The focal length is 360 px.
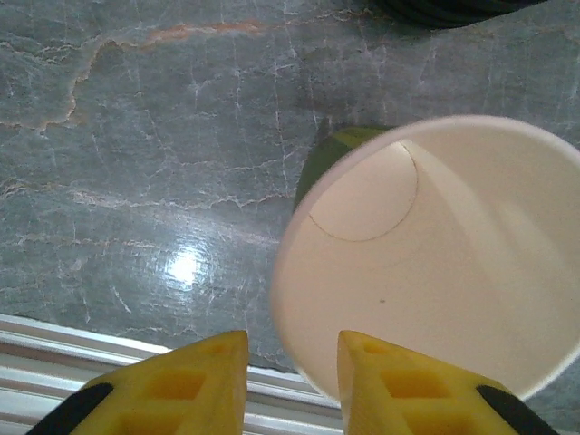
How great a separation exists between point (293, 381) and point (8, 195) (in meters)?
0.199

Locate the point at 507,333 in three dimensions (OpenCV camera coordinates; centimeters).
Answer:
(6.9, 3.8, 11.3)

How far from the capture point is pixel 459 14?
0.421 ft

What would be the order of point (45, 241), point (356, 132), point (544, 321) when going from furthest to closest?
point (45, 241) → point (356, 132) → point (544, 321)

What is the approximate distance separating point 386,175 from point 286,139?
0.180 feet

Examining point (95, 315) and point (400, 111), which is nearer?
point (400, 111)

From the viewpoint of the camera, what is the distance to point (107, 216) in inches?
7.57

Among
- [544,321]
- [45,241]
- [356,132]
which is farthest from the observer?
[45,241]

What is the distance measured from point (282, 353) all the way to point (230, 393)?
0.164 metres

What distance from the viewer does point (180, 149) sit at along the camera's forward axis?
0.182 m

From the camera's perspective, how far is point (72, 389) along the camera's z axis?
232mm

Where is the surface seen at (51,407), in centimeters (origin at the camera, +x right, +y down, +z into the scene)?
(-16.3, 13.0, 23.6)

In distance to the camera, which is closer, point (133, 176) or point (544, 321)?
point (544, 321)

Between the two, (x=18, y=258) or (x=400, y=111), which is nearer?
(x=400, y=111)

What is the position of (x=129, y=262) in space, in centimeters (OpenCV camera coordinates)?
(-9.4, 2.7, 20.2)

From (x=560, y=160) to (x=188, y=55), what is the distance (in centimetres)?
15.4

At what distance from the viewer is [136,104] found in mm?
174

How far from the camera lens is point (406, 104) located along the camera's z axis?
17.8cm

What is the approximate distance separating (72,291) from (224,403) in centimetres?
18.5

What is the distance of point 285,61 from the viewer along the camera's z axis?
0.555 feet

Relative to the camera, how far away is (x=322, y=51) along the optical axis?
168 millimetres

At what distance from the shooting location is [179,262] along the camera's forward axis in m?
0.203

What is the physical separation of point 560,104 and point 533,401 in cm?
20.3
